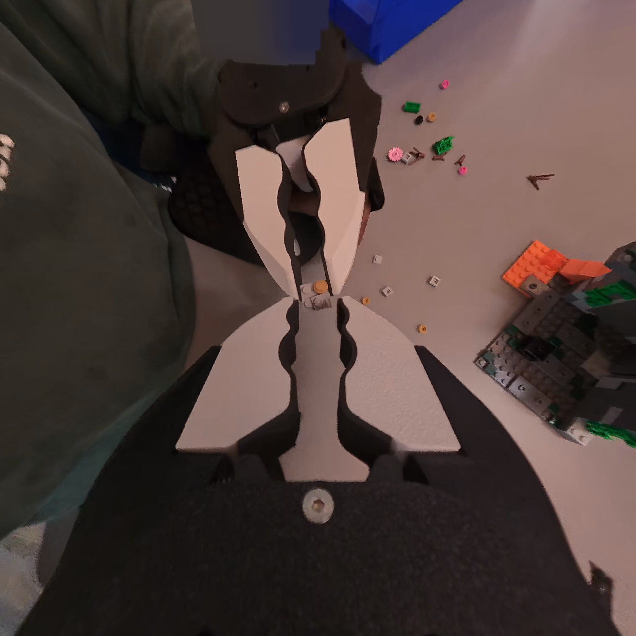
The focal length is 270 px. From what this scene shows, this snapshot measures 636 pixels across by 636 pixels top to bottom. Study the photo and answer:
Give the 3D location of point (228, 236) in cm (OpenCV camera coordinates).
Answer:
(-9.4, -8.6, 28.0)

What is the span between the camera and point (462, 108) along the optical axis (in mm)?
287

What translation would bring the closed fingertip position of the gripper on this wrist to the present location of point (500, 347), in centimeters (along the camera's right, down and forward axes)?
(16.7, 3.6, 10.0)

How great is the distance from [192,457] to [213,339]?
24.0 cm

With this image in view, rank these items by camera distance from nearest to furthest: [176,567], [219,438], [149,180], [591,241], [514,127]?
[176,567] → [219,438] → [591,241] → [514,127] → [149,180]

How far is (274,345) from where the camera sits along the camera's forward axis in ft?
0.310

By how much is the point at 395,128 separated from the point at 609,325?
0.278 metres

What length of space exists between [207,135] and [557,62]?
0.374 m

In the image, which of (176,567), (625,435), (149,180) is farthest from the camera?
(149,180)

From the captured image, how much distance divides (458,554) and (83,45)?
0.411 meters

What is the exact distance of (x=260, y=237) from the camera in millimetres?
148

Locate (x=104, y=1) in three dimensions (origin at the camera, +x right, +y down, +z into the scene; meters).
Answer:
(-0.184, -0.273, 0.230)

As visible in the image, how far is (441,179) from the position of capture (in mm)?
279

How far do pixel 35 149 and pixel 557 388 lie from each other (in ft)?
1.403

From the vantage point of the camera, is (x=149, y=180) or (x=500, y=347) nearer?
(x=500, y=347)

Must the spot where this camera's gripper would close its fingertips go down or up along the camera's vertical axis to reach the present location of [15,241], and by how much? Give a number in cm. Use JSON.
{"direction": "up", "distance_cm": 3.7}

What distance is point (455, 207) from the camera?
0.894ft

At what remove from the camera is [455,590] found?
0.131ft

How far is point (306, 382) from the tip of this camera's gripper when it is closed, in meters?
0.143

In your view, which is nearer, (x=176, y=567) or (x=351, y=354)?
(x=176, y=567)

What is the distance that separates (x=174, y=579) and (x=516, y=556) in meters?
0.054

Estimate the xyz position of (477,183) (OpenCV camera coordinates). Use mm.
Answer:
(163, -138, 273)

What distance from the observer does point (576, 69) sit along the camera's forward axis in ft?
0.908

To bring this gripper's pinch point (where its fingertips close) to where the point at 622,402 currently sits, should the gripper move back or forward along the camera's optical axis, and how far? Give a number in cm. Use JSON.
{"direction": "forward", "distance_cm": 5.2}

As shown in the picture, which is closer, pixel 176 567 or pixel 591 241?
pixel 176 567

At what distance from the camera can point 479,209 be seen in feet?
0.883

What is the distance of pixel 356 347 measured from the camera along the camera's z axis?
0.310 ft
